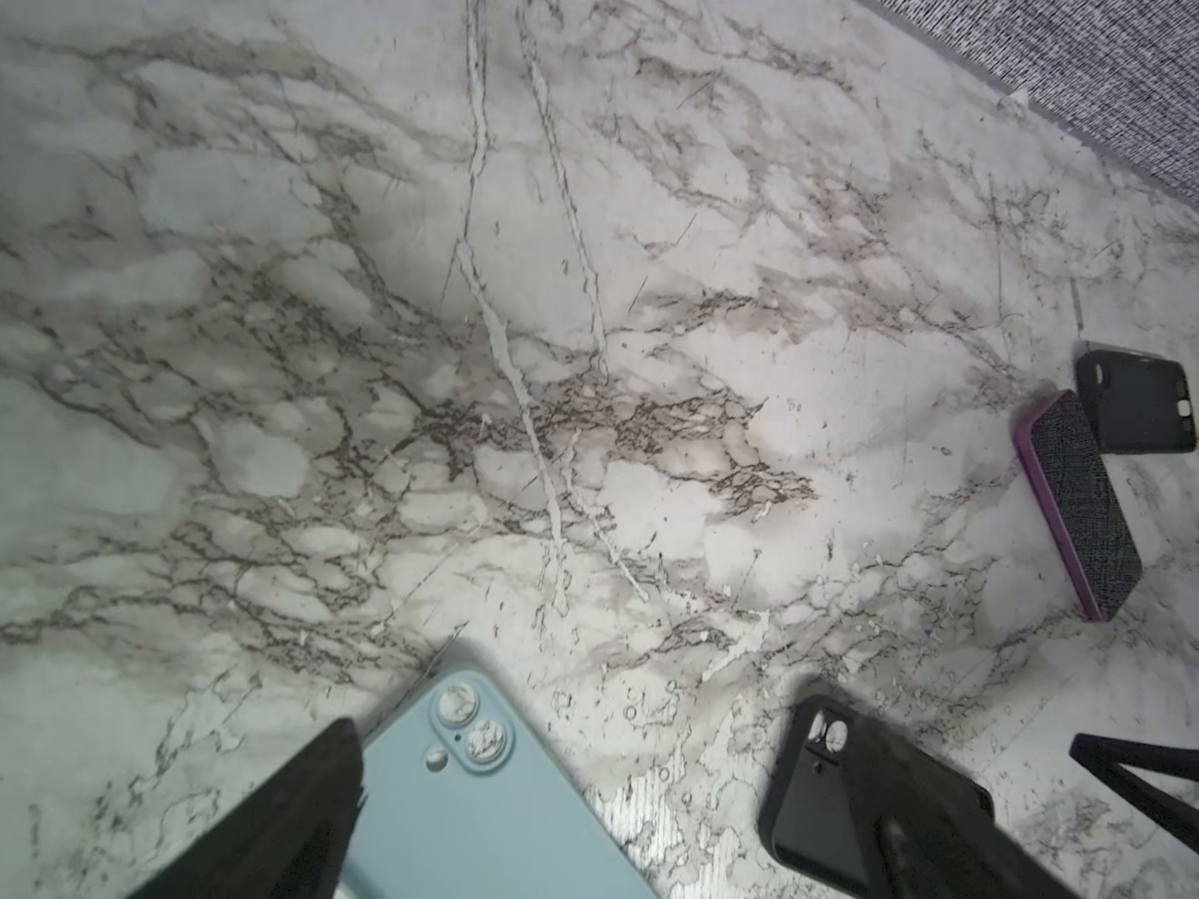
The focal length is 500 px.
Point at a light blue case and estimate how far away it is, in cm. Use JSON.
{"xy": [491, 828], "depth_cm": 19.5}
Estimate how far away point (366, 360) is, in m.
0.20
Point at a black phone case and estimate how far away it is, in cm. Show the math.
Position in the image: (1131, 388)
Endpoints: (1134, 354), (1136, 453)
Span in pixels = sqrt((1136 - 1134)^2 + (453 - 354)^2) = 99 px
Real span ≈ 7.5 cm
Distance = focal length * real span / span in pixels = 500 * 7.5 / 99 = 37.9 cm
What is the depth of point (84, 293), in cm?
16.9
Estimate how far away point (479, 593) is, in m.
0.20
